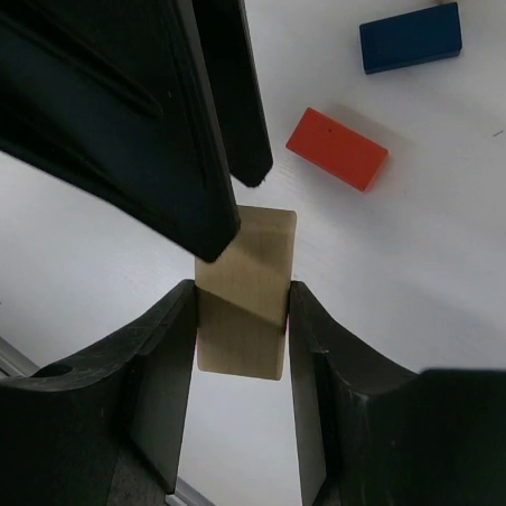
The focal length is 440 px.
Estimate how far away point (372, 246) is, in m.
0.301
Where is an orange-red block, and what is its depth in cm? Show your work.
Pixel: (320, 139)
Opposite edges: (297, 127), (378, 172)
Span in the image = sqrt((378 - 297)**2 + (172 - 127)**2) = 93 px
Actual span ~ 5.9 cm
Distance = focal length * actual span / span in the image = 440 * 5.9 / 93 = 27.9 cm
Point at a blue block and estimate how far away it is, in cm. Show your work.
Pixel: (420, 36)
Opposite edges: (362, 48), (459, 28)
Span in the image = sqrt((459 - 362)**2 + (48 - 28)**2) = 99 px
Actual span ~ 5.9 cm
Distance = focal length * actual span / span in the image = 440 * 5.9 / 99 = 26.2 cm
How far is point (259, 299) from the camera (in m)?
0.135
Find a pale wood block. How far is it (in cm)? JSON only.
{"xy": [243, 288], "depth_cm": 13.5}
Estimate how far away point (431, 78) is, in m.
0.284
